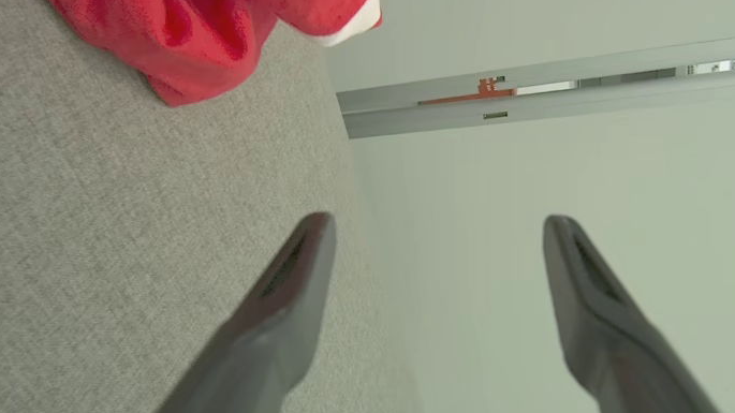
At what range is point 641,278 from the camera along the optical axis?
0.814 meters

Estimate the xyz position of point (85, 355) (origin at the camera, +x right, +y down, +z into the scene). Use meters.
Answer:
(-0.088, 0.047, 0.172)

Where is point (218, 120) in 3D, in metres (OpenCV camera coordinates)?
(-0.067, -0.039, 0.242)

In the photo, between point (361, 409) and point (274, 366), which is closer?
point (274, 366)

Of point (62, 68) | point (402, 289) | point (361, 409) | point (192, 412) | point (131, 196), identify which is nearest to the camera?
point (192, 412)

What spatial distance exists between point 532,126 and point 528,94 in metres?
0.047

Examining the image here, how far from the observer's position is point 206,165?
23.1 centimetres

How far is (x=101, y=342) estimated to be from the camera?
0.582 ft

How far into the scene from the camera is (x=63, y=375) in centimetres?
16.5

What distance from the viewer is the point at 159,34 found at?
0.580 feet

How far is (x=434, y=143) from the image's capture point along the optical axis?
77.2 cm

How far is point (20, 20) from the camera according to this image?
0.515 ft

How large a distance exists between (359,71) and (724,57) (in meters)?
0.483

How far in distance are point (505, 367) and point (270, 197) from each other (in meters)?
0.830

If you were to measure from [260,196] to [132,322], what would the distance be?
9.8 centimetres

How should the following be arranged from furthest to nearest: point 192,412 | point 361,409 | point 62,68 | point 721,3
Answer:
point 721,3 > point 361,409 > point 62,68 > point 192,412

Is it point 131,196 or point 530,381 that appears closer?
point 131,196

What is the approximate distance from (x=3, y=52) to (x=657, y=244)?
2.760ft

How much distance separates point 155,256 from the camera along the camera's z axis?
201mm

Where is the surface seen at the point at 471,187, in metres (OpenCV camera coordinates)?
(0.161, -0.030, 0.795)

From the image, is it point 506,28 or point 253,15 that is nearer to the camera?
point 253,15

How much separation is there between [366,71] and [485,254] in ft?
1.168

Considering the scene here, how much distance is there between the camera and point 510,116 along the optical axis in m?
0.726
